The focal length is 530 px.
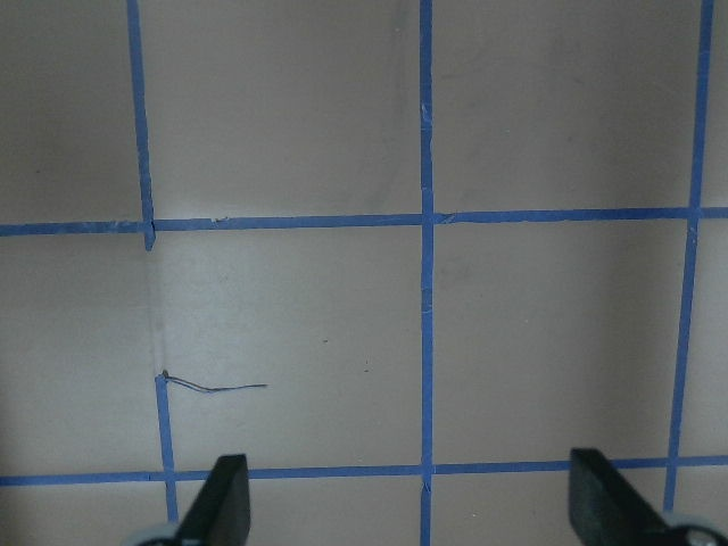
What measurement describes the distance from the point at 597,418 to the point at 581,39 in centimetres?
34.4

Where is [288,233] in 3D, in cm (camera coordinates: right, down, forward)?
(-7.3, -3.2, 46.7)

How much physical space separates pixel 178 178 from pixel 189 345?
151mm

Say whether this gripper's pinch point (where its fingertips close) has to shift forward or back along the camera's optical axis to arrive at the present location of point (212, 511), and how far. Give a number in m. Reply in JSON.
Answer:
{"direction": "back", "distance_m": 0.045}

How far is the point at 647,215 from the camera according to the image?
1.542 ft

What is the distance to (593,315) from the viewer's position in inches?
19.06

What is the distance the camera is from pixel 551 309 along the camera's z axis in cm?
48.3

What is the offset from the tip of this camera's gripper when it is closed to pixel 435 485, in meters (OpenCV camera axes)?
(0.052, 0.149, 0.351)

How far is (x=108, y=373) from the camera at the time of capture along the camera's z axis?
48.5 centimetres

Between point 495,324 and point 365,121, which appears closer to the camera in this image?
point 365,121

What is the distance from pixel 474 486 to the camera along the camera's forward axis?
51.1cm

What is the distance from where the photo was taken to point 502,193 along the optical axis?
1.524 ft

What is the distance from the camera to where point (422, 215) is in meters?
0.47

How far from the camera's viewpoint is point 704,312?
0.49 metres

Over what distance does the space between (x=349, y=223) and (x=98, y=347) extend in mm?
257

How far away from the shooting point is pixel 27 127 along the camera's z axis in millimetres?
448

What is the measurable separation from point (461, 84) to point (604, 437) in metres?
0.36

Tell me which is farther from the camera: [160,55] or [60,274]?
[60,274]

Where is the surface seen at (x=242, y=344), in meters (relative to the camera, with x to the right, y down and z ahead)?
(-0.117, 0.069, 0.483)

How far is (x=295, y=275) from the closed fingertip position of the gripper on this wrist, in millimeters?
328

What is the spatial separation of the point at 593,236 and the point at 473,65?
18.4 cm

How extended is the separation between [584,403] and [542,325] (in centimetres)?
8.8

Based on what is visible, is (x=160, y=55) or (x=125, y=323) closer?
(x=160, y=55)

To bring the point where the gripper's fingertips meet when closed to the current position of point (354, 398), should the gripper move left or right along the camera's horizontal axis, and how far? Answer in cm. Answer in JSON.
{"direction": "left", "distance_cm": 2.6}

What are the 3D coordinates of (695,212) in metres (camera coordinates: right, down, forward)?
(0.291, -0.051, 0.470)
